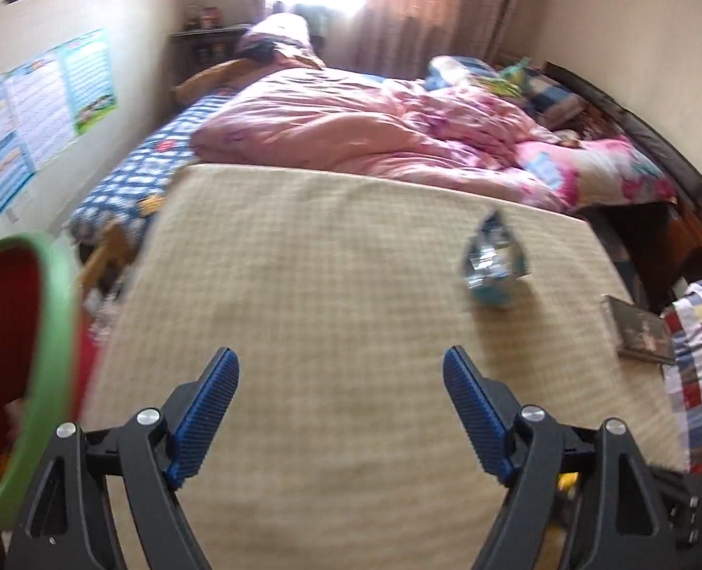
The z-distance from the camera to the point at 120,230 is 63.9 centimeters.
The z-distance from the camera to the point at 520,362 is 21.7 centimeters.
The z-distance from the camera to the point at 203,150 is 82.1 centimeters.
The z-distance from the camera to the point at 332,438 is 16.7 centimeters.
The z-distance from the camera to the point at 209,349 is 18.7 centimeters.
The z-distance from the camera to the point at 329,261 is 25.0 centimeters.
